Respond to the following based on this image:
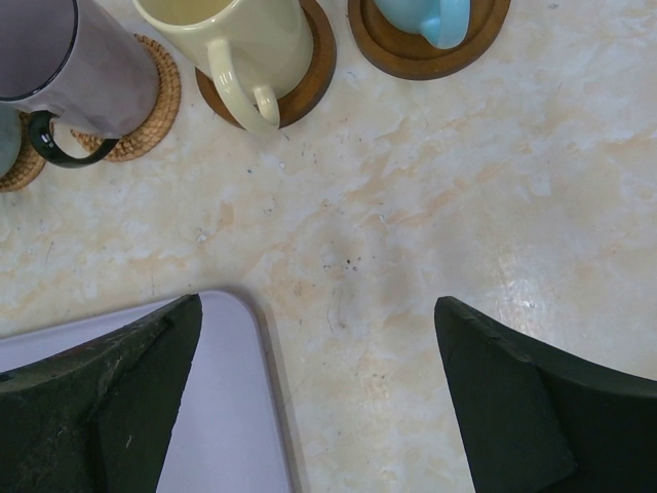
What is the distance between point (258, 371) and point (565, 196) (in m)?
0.24

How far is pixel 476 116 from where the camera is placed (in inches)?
10.62

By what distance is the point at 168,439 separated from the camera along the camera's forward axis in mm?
121

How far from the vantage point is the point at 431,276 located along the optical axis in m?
0.27

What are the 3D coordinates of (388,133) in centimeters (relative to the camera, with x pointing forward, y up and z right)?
(28.2, 8.2, 4.2)

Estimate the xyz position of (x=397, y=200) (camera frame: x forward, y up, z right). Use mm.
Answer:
(278, 34, 48)

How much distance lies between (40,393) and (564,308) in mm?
269

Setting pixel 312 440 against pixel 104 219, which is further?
pixel 104 219

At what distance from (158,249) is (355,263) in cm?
15.8

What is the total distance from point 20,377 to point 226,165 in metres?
0.25

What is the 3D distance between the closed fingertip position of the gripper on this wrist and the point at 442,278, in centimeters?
14.3

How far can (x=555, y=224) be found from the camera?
0.26 metres

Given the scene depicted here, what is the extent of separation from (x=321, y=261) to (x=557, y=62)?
0.672ft

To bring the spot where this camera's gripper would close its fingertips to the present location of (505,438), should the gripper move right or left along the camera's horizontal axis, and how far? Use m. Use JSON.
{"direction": "right", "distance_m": 0.046}

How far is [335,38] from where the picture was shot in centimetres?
29.5

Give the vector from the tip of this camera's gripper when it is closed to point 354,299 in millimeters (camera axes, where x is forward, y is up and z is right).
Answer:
(131, -14, 22)

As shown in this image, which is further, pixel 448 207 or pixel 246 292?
pixel 246 292

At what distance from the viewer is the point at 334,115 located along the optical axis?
29.2cm

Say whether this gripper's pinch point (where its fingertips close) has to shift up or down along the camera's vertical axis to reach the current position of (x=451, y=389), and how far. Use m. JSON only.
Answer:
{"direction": "down", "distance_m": 0.026}

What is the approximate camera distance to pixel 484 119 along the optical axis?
268mm

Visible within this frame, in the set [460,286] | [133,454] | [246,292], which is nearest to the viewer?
[133,454]

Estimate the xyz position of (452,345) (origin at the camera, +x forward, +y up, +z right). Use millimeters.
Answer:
(132, -32, 41)

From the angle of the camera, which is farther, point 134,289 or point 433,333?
point 134,289

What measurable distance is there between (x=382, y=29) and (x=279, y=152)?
112mm

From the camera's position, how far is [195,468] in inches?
11.67

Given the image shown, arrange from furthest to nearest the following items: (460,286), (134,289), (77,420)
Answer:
(134,289) → (460,286) → (77,420)

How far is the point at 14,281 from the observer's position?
347 mm
